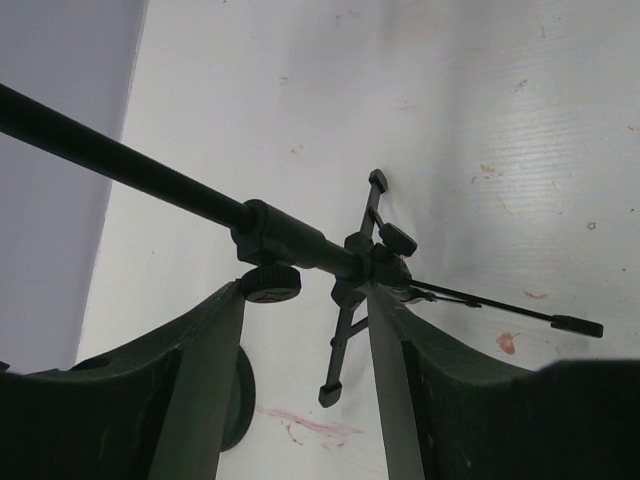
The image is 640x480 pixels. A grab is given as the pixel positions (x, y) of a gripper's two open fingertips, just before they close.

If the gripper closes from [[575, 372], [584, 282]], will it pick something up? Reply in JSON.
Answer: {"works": true}

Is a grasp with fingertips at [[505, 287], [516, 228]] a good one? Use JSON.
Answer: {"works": false, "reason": "misses"}

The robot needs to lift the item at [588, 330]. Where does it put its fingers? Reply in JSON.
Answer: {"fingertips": [[569, 352], [578, 299]]}

